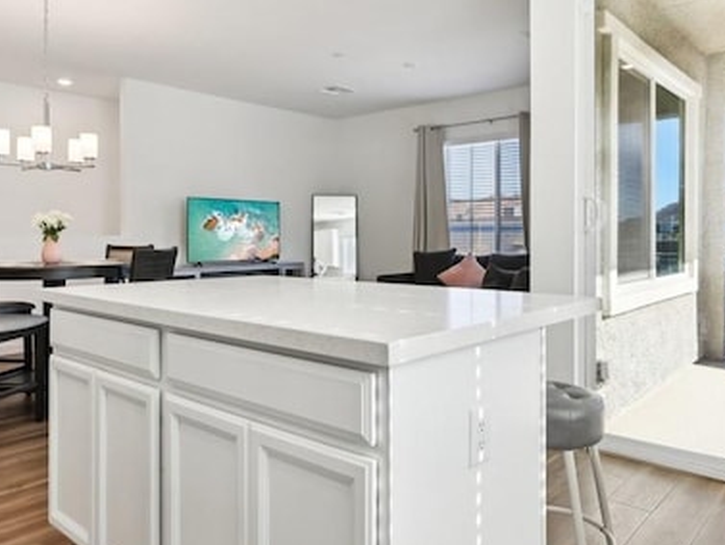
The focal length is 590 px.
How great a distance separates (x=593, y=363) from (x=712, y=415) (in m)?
0.54

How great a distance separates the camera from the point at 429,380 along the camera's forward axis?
1032mm

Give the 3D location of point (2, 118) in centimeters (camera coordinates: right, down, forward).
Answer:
(-330, -143, 563)

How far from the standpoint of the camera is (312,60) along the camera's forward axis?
504 cm

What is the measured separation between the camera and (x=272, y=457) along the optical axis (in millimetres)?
1165

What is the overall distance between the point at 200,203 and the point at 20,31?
2.27 meters

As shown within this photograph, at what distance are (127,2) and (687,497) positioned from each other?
159 inches

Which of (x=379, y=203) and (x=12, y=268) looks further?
(x=379, y=203)

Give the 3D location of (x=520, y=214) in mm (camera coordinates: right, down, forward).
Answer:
(1661, -611, 6099)

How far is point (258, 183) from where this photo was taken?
6.88 meters

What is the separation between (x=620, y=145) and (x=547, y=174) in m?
0.41

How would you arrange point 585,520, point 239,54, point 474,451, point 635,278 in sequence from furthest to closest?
point 239,54
point 635,278
point 585,520
point 474,451

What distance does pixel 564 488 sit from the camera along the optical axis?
2.40m

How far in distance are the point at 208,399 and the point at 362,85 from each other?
16.8 ft

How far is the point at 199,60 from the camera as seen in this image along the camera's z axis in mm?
5056

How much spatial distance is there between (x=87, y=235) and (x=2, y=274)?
275 centimetres

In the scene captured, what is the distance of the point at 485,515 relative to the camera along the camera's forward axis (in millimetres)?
1177

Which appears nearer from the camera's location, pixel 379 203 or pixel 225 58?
pixel 225 58

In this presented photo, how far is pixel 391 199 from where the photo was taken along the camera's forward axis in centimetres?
719

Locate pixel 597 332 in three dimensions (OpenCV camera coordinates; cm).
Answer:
(113, 28, 280)

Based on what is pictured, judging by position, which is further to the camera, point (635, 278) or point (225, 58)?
point (225, 58)

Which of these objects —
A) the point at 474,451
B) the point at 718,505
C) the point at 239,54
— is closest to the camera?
the point at 474,451

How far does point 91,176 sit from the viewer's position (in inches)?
245
